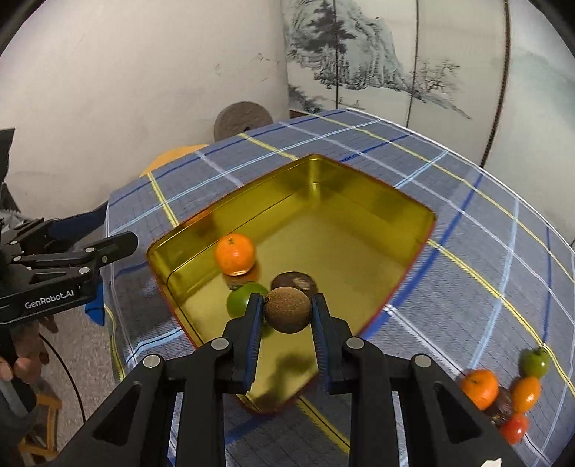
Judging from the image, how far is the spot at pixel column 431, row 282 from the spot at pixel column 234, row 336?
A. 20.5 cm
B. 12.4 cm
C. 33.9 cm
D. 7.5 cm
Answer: A.
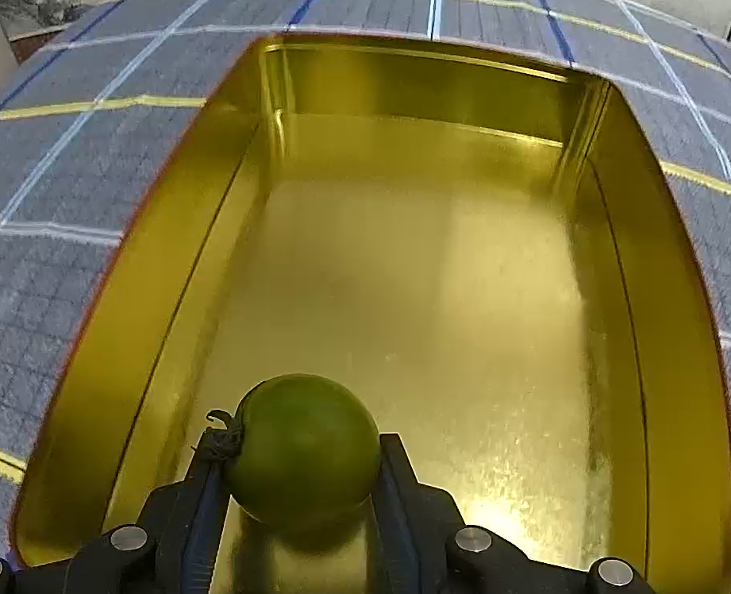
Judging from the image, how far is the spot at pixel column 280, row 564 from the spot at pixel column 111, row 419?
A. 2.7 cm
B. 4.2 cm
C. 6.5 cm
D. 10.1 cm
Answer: C.
